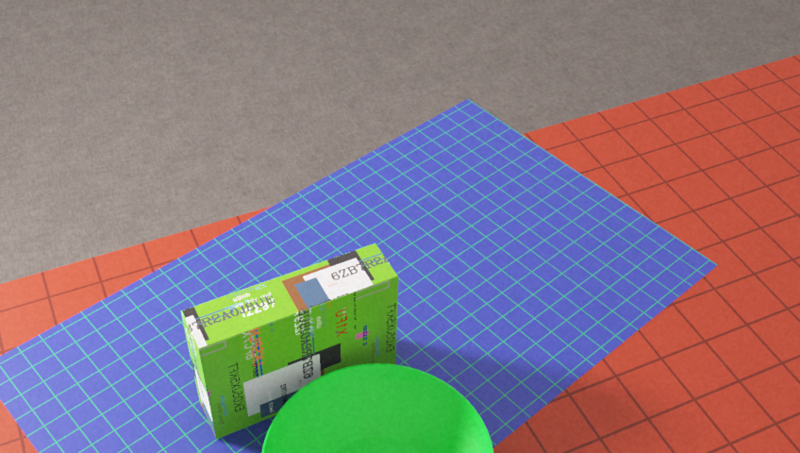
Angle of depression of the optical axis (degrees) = 45
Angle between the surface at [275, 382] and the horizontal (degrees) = 90
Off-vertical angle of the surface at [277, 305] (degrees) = 90
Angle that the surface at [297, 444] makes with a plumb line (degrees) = 45
